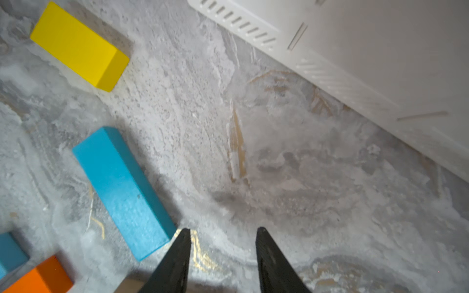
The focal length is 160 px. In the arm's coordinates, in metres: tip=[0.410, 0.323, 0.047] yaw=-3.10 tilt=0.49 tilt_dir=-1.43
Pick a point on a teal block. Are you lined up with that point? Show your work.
Teal block: at (106, 160)
Going straight down, the gripper lands at: (228, 215)
Error right in the picture ~ -0.085 m
Error up in the picture ~ 0.040 m
Picture right, in the arm's axes = (cos(yaw), sin(yaw)) = (cos(-3.10), sin(-3.10)) = (-0.999, -0.042)
Picture up, in the arm's axes = (-sin(yaw), cos(yaw)) = (0.042, -0.999)
Move = error right * picture right + error up * picture up = -0.085 * (-0.999, -0.042) + 0.040 * (0.042, -0.999) = (0.087, -0.036) m
New position = tip + move = (0.410, 0.323) + (0.087, -0.036) = (0.497, 0.287) m
Length of the move = sqrt(0.087**2 + (-0.036)**2) = 0.094 m
Lined up (within 0.02 m)? 0.094 >= 0.02, so no
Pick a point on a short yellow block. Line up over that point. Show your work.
Short yellow block: at (66, 38)
Going straight down, the gripper lands at: (228, 215)
Error right in the picture ~ -0.115 m
Error up in the picture ~ 0.120 m
Picture right, in the arm's axes = (cos(yaw), sin(yaw)) = (cos(-3.10), sin(-3.10)) = (-0.999, -0.042)
Picture up, in the arm's axes = (-sin(yaw), cos(yaw)) = (0.042, -0.999)
Move = error right * picture right + error up * picture up = -0.115 * (-0.999, -0.042) + 0.120 * (0.042, -0.999) = (0.120, -0.115) m
New position = tip + move = (0.410, 0.323) + (0.120, -0.115) = (0.530, 0.208) m
Length of the move = sqrt(0.120**2 + (-0.115)**2) = 0.166 m
Lined up already (within 0.02 m)? 0.166 >= 0.02, so no
